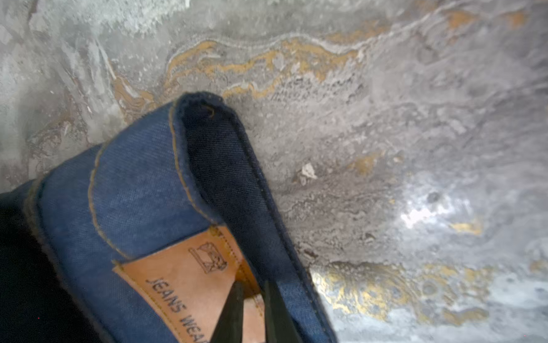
How much distance separates the camera from point (8,178)?

18 centimeters

How far away from the viewer does point (321,115) sit?

9 centimeters

For this photo, is point (333,246) or point (424,29) closer to the camera?

point (424,29)

Compare the depth of point (202,302) and point (75,61). Which is farther?

point (75,61)

What's the as-the-crow-flies distance from point (333,246) to point (445,158)?

5 centimeters

What distance separates point (445,158) from the camera?

8 centimeters

